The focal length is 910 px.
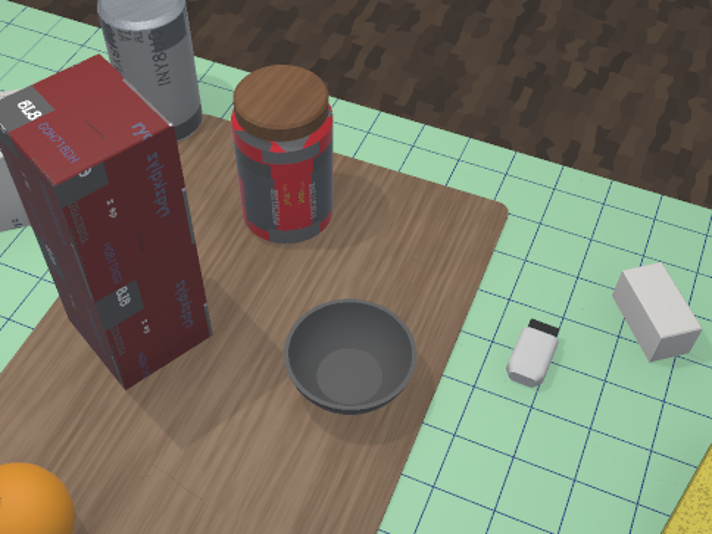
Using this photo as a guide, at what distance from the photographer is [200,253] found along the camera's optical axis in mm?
694

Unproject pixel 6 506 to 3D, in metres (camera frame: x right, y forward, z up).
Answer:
(-0.194, 0.496, -0.133)

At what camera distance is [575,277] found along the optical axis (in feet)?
2.265

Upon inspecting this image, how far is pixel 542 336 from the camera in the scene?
638 mm

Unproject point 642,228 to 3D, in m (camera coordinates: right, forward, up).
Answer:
(0.225, 0.722, 0.030)

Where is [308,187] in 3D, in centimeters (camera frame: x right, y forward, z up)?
(-3.4, 65.3, 5.7)

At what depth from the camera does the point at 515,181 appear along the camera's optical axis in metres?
0.752

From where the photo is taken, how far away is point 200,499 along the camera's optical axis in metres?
0.568

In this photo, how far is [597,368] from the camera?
0.640 meters

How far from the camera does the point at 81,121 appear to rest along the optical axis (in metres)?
0.490

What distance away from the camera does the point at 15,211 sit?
695mm

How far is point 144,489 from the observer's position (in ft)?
1.876
